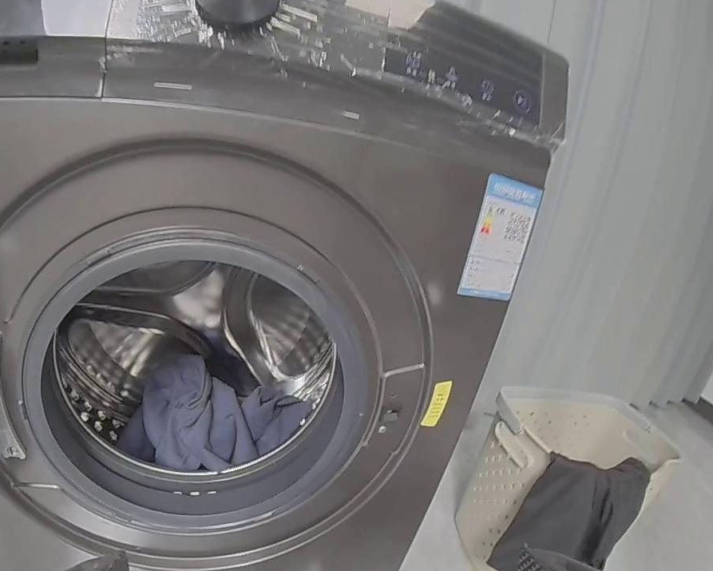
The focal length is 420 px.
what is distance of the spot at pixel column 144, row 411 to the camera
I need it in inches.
Approximately 20.7in.
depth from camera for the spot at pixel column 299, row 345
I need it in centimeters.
Its depth is about 67.2cm.
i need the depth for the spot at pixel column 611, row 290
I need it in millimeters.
Depth: 1306mm.
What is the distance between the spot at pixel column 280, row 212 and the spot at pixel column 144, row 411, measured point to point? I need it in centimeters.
About 39.4cm.
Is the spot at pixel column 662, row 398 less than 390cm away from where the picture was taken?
Yes.
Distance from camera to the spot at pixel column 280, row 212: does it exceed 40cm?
No.
